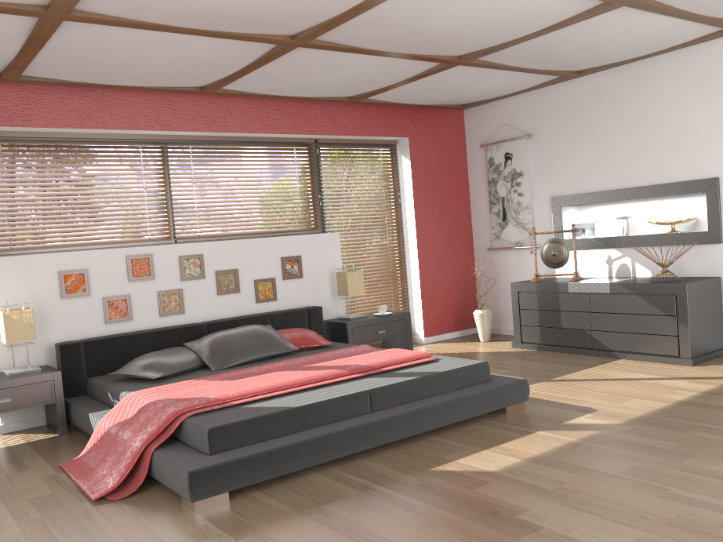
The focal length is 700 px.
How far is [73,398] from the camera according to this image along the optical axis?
4.81m

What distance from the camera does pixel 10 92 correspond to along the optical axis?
4918mm

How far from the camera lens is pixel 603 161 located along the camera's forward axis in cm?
613

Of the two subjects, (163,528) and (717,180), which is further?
(717,180)

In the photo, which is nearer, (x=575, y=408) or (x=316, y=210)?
(x=575, y=408)

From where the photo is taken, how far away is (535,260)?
20.8 ft

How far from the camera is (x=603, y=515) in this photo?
8.58 ft

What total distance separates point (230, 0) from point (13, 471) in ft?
9.12

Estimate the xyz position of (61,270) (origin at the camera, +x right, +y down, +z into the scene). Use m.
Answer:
(-2.14, -0.01, 5.00)

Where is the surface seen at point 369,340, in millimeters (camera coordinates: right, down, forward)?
(72, 600, 6040)

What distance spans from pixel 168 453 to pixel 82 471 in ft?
2.30

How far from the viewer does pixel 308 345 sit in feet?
17.3

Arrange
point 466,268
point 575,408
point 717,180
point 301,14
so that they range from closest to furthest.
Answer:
point 301,14, point 575,408, point 717,180, point 466,268

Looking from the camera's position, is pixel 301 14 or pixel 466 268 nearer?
pixel 301 14

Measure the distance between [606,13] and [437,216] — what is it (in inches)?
126

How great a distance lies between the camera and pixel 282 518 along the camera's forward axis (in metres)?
2.86

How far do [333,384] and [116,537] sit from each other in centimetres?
147

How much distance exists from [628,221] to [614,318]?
113 cm

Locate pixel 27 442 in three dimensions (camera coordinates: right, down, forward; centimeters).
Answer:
(-214, 110, 447)

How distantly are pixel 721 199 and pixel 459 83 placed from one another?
2.25m

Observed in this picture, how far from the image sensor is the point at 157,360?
4.64m

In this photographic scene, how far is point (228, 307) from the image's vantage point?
574 centimetres

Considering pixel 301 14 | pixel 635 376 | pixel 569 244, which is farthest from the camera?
pixel 569 244
